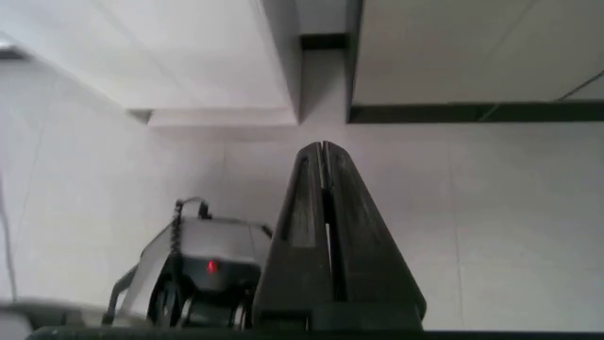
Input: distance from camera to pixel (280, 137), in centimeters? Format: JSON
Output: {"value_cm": 109.9}
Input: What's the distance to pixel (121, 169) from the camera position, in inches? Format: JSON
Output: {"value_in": 43.8}
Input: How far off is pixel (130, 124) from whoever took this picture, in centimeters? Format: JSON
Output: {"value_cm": 112.5}
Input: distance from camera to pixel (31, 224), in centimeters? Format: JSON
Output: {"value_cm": 111.6}
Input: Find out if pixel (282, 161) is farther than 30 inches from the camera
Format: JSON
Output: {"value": true}
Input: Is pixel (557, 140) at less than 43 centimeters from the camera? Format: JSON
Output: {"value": false}
